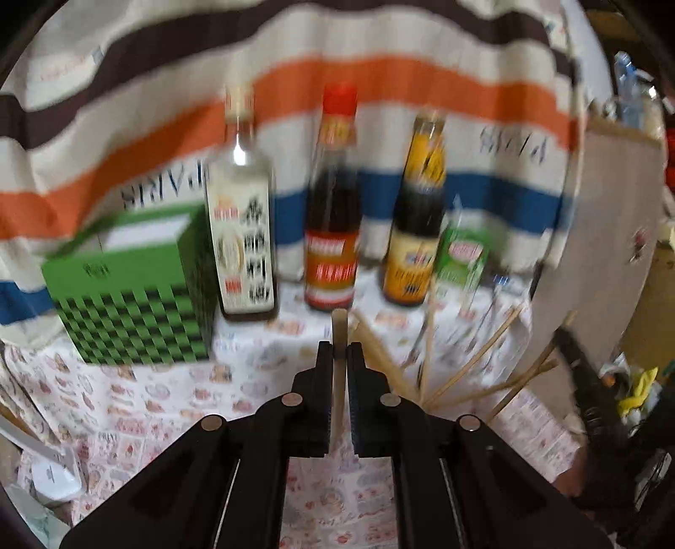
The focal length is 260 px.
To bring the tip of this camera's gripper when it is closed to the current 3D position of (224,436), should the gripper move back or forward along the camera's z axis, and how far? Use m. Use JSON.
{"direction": "back", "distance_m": 0.068}

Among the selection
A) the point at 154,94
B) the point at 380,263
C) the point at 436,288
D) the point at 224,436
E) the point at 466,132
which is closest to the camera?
the point at 224,436

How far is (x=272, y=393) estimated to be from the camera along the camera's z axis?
1.032 feet

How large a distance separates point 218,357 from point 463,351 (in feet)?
1.265

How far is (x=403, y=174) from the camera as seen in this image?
10.66 inches

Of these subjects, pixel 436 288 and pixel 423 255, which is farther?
pixel 436 288

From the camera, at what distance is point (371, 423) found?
2.89 inches

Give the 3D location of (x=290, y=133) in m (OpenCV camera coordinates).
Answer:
(-0.045, -0.147, 0.225)

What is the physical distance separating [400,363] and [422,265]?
154 mm

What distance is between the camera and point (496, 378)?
47.0 centimetres

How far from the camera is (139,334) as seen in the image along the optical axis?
191 mm

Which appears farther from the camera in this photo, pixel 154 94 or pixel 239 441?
pixel 154 94

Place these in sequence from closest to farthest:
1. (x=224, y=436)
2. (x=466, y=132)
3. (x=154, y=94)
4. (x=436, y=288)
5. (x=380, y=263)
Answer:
(x=224, y=436) < (x=154, y=94) < (x=466, y=132) < (x=436, y=288) < (x=380, y=263)

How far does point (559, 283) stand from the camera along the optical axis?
0.326m

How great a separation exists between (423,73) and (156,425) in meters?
0.578

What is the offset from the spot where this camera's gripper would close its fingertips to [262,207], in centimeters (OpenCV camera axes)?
(-6.8, -10.4, 9.7)

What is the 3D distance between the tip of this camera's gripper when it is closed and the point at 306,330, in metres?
0.162

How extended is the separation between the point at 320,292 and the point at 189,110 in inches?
10.55

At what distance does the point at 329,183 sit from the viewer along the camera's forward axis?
9.73 inches

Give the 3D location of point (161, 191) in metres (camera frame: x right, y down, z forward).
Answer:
(-0.221, -0.114, 0.260)

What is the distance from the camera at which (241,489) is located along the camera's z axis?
4.2 cm

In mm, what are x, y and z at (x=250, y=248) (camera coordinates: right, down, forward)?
(-84, -32, 243)

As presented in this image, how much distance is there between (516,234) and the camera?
0.275m

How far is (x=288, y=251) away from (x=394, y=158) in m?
0.162

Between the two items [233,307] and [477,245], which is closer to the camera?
[233,307]

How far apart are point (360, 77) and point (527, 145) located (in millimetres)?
215

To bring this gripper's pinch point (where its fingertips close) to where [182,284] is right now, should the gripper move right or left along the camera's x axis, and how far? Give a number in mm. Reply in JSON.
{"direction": "left", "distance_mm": 124}
